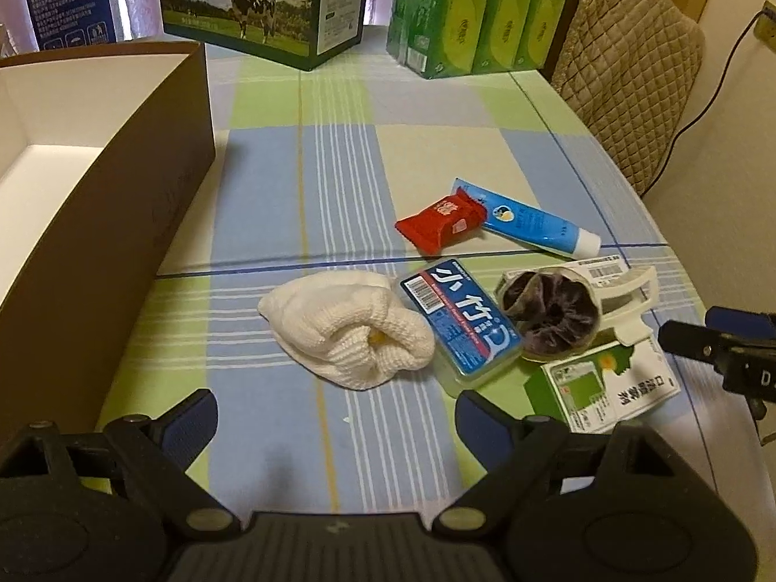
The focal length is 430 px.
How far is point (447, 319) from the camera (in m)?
0.259
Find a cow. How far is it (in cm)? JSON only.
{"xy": [246, 1], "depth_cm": 43.2}
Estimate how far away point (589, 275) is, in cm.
29.7
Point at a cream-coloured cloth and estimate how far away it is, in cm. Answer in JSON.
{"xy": [343, 325], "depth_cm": 22.9}
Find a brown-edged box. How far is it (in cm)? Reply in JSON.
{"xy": [37, 205], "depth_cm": 32.8}
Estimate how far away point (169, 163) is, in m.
0.281
